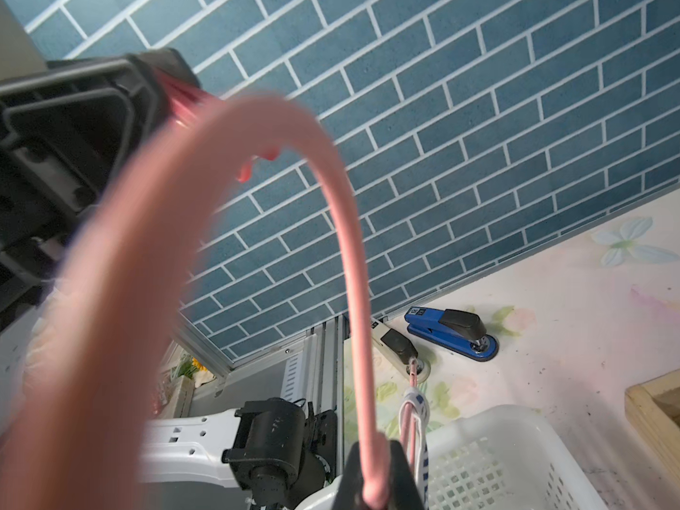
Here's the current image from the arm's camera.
What distance separates the spot at pixel (417, 31) from the camera (metres)? Roughly is fine.
0.44
Which is nearest the camera out of the spot at pixel (271, 308) and the spot at pixel (135, 0)?
spot at pixel (135, 0)
How far off is the spot at pixel (500, 120) from whoever took this picture (metres)? Roughly is fine.
0.49
What's the difference between how far the spot at pixel (475, 139) is and how far the spot at pixel (483, 351) is from the camera (metres)? Roughly is fine.
0.07
How far off is the spot at pixel (583, 101) from whoever took this picture (metres)? Roughly is fine.
0.48
